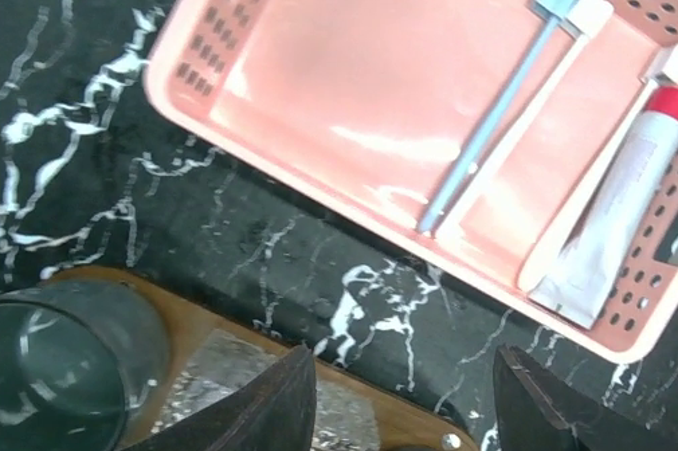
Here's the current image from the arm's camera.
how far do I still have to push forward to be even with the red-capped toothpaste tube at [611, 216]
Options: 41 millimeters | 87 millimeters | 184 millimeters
184 millimeters
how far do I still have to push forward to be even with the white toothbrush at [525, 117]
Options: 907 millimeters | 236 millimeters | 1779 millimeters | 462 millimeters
236 millimeters
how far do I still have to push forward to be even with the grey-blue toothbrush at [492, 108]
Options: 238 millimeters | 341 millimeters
238 millimeters
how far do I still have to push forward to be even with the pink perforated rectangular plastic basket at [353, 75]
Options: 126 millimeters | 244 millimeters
244 millimeters
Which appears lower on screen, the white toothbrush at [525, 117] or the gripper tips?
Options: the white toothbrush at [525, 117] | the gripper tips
the gripper tips
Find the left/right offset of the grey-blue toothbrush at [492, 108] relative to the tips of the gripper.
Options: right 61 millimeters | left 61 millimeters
right 61 millimeters
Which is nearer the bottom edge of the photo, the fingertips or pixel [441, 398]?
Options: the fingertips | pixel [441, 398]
pixel [441, 398]
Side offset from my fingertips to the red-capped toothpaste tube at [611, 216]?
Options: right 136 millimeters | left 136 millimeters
right 136 millimeters
